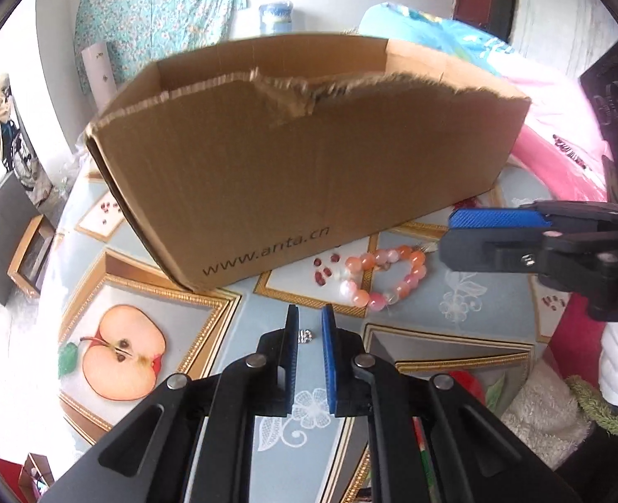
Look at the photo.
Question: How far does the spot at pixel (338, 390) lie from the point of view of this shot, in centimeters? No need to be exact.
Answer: 7 centimeters

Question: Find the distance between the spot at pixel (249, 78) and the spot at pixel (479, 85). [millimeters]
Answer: 238 millimeters

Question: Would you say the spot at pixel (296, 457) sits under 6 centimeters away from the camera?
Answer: no

